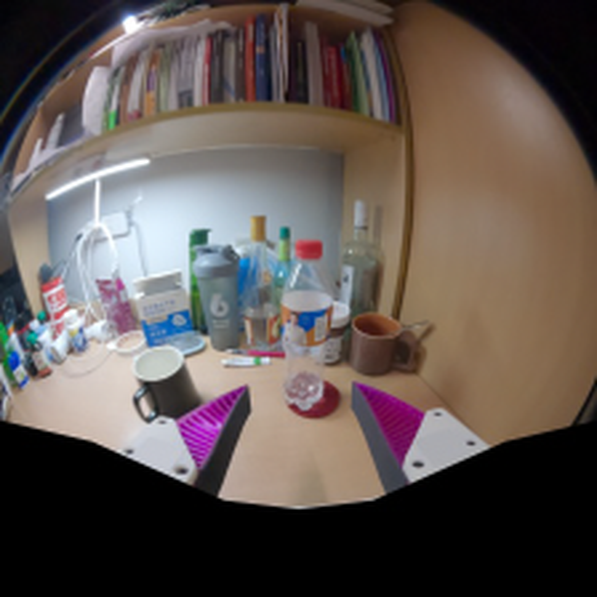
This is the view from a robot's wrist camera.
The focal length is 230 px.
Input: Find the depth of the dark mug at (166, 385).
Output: 0.274 meters
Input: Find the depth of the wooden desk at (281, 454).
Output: 0.268 meters
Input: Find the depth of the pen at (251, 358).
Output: 0.467 meters
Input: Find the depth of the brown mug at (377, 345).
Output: 0.397 meters
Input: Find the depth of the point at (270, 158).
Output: 0.625 meters
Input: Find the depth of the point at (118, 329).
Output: 0.489 meters
